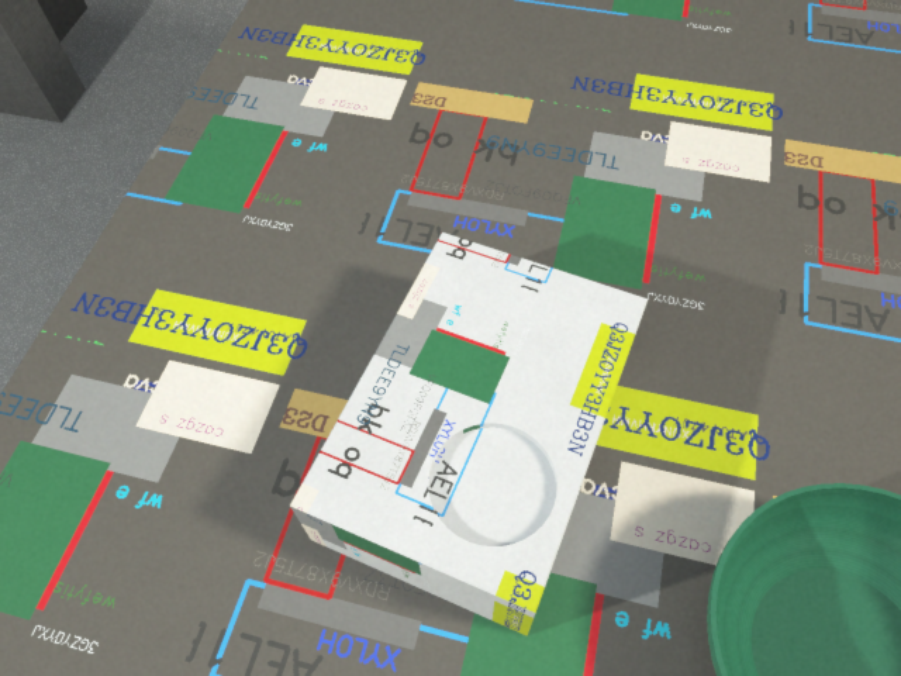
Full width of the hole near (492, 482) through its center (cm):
4.1cm
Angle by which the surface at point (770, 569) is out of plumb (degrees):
54 degrees
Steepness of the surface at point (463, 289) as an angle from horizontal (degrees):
0 degrees
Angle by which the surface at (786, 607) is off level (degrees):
0 degrees
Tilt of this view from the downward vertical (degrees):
31 degrees
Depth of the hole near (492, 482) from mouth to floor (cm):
0.4cm
